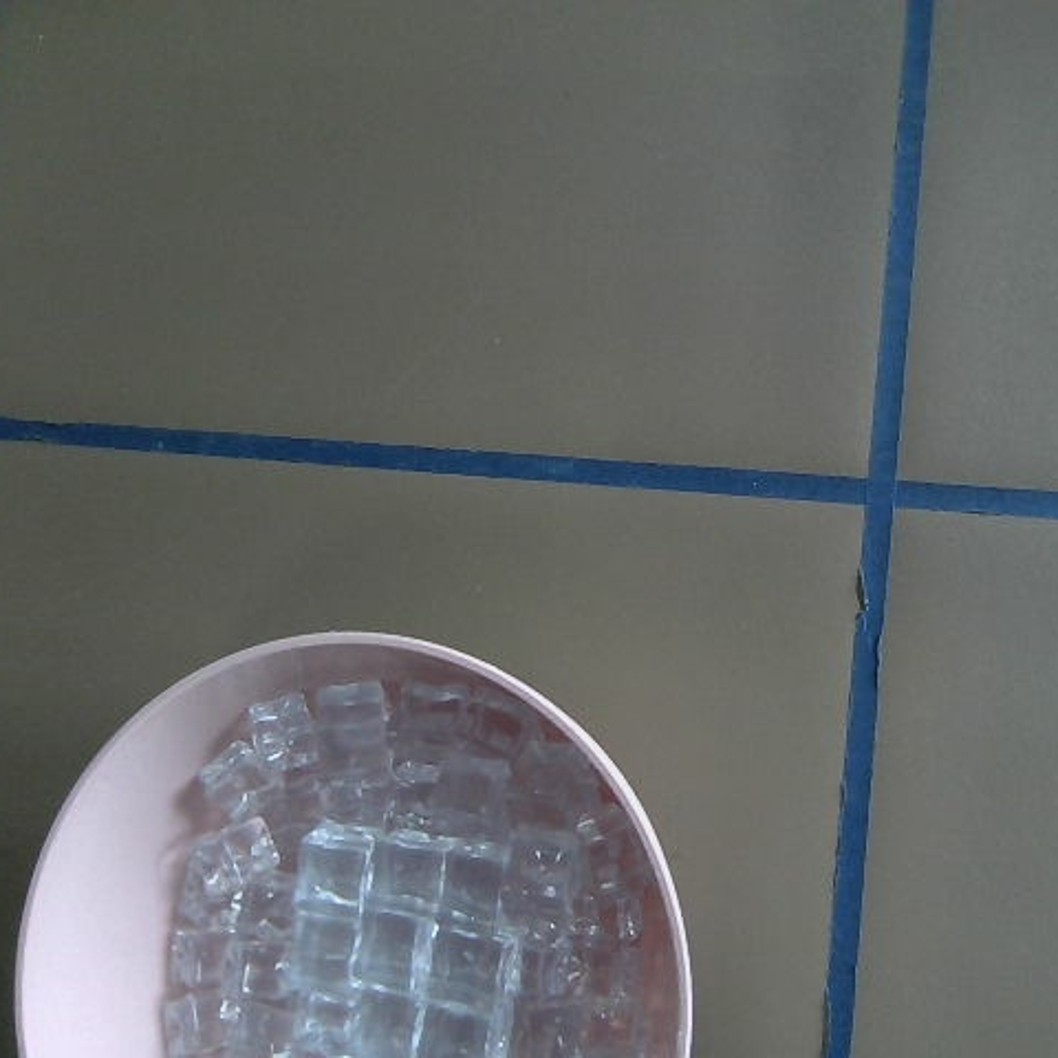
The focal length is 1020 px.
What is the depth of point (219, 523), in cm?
41.1
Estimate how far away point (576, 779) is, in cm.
33.2
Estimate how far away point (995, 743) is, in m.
0.365
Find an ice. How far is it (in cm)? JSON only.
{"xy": [285, 732], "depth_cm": 34.2}
